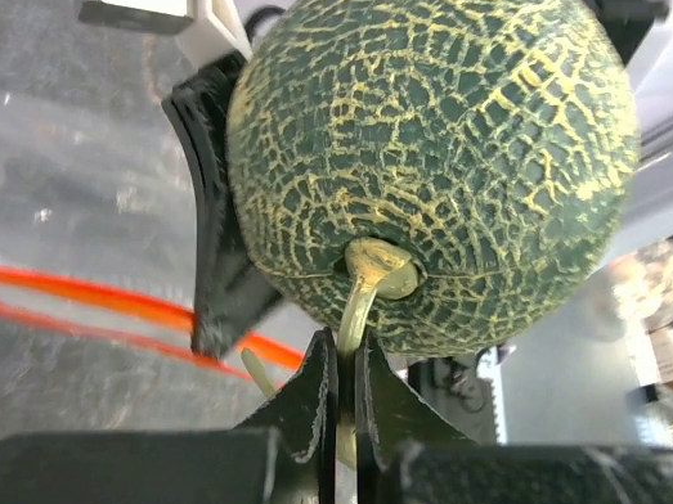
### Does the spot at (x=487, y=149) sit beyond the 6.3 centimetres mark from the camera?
Yes.

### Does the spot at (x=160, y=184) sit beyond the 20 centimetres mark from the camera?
Yes.

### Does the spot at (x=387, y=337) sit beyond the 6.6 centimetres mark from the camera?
Yes.

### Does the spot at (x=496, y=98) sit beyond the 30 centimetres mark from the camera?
No.

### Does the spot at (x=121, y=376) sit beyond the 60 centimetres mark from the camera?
No.

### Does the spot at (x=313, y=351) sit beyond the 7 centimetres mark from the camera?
Yes.

